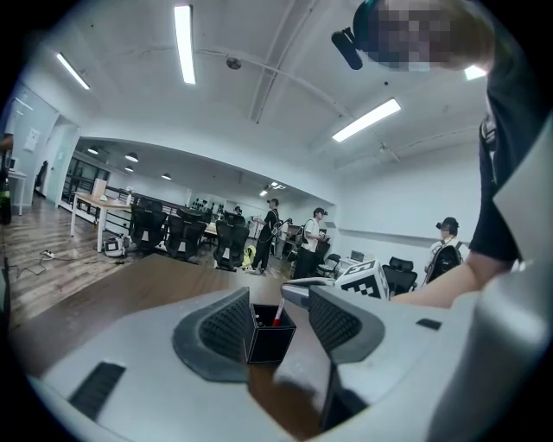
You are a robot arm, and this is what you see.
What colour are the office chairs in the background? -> Black.
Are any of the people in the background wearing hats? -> Yes, people in the background are wearing caps.
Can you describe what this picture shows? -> A fisheye view from a gripper shows a small dark open container on a brown table between its jaws, with a person close by on the right and a bright office with chairs, desks and several people behind.
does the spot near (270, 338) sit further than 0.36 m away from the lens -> No.
